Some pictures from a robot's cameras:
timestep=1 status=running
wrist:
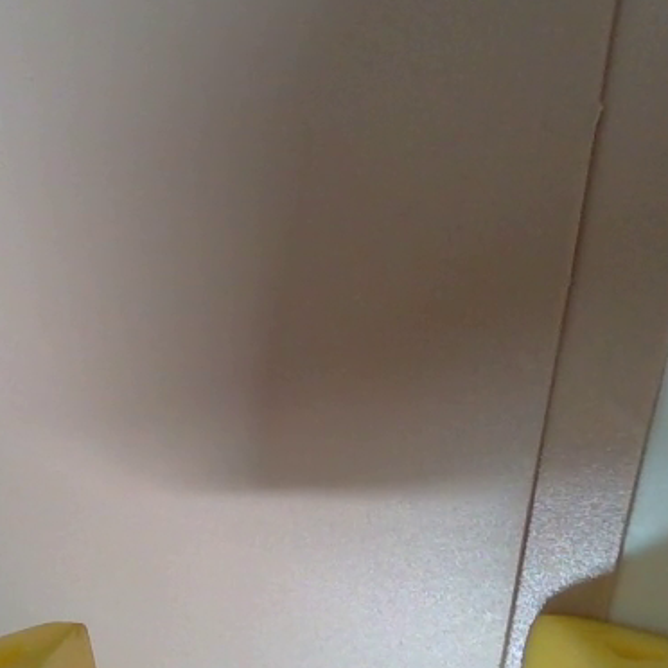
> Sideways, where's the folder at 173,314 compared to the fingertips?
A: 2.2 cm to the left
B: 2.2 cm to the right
A
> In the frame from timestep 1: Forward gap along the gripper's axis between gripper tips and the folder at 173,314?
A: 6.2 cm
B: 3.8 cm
B
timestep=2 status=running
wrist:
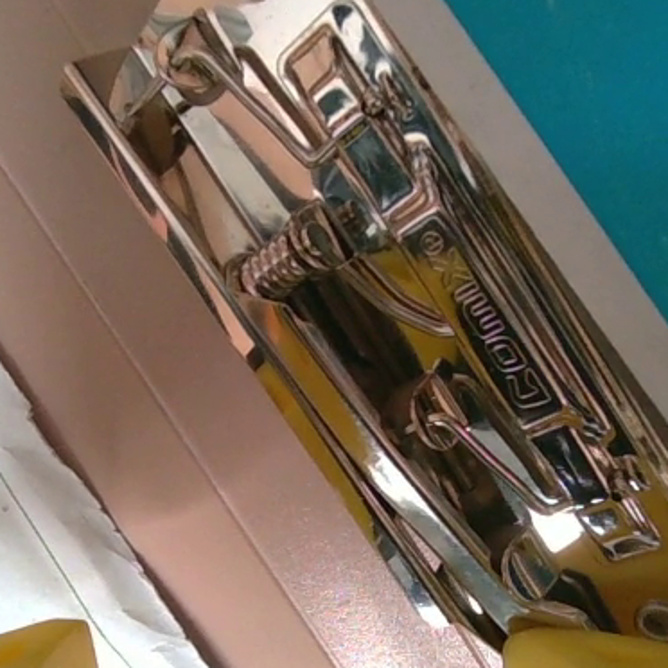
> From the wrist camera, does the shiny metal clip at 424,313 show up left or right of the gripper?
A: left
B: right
B
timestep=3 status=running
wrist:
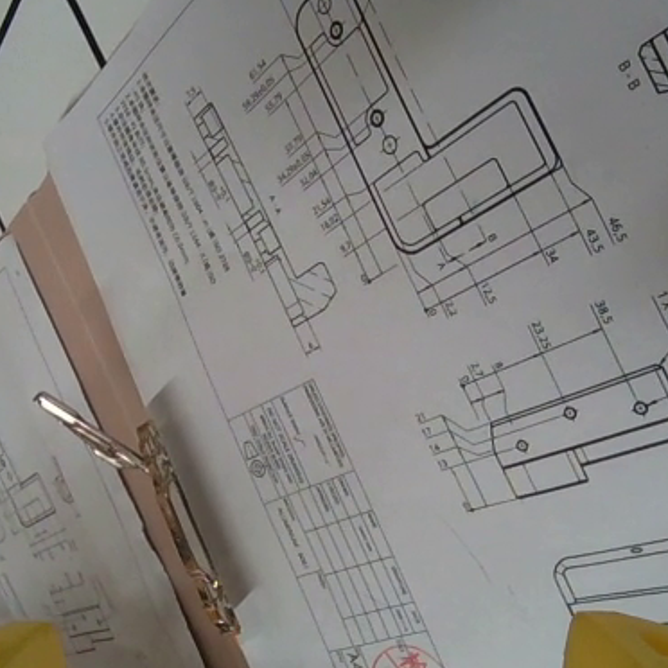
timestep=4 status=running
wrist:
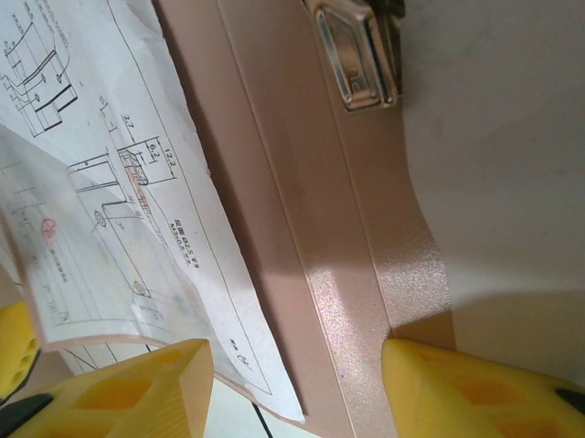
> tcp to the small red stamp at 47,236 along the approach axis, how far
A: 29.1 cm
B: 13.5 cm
B
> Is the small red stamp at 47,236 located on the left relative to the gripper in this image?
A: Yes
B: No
A
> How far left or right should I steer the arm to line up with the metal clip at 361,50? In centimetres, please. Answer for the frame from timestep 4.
0.9 cm to the right
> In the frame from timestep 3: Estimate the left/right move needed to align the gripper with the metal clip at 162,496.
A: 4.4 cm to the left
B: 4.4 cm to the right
A
